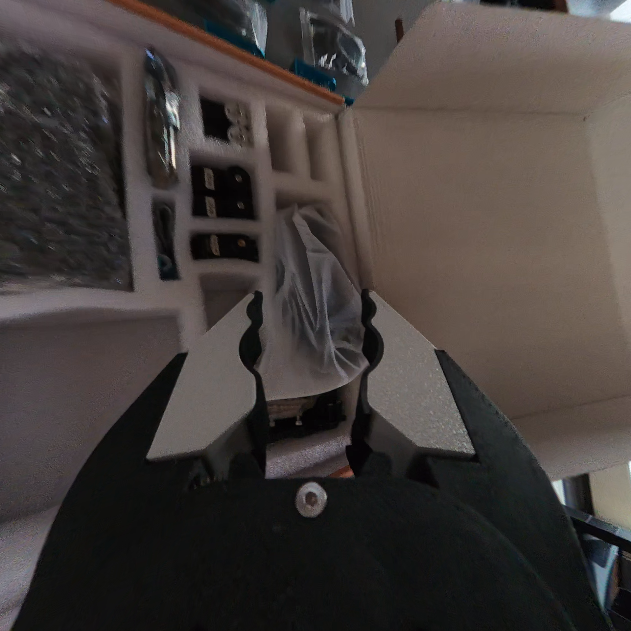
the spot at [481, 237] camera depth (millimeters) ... 268
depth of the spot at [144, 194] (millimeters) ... 171
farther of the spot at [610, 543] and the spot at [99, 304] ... spot at [610, 543]
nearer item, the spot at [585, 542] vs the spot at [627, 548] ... spot at [627, 548]
